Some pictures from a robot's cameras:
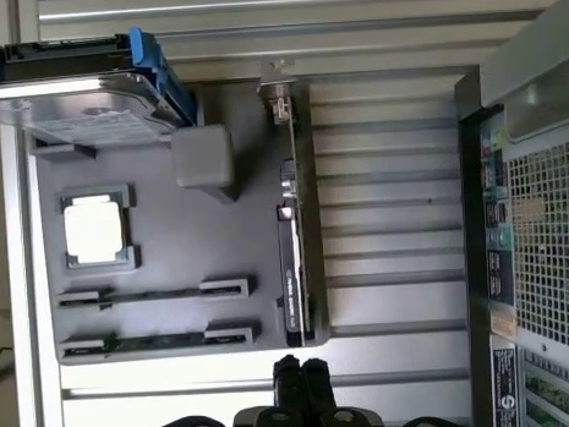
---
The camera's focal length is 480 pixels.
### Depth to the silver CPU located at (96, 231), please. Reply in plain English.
The depth is 35.4 cm.

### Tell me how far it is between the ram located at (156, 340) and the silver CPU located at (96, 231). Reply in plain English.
Looks like 9.5 cm.

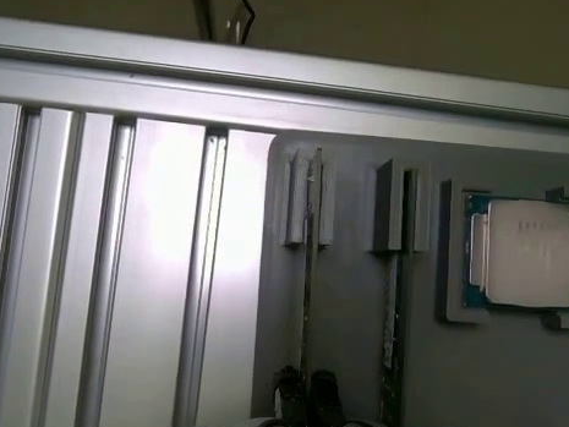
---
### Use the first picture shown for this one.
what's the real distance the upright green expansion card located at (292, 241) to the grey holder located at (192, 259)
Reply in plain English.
I get 10.4 cm.

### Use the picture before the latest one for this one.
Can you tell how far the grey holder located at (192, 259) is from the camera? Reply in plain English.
Somewhere near 36.7 cm.

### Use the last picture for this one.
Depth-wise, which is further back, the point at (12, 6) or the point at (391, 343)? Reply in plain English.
The point at (12, 6) is farther.

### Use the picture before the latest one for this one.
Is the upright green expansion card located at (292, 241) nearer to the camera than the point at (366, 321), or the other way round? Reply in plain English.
It looks like the upright green expansion card located at (292, 241) is nearer.

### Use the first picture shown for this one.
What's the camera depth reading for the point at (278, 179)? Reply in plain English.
I'd estimate 36.9 cm.

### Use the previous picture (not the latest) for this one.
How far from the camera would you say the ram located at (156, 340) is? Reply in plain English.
Its depth is about 36.4 cm.

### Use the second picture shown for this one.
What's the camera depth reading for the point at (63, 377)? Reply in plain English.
Maybe 18.8 cm.

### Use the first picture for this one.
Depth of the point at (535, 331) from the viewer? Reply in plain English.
Around 30.0 cm.

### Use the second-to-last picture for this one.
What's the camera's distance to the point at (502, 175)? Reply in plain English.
Roughly 33.4 cm.

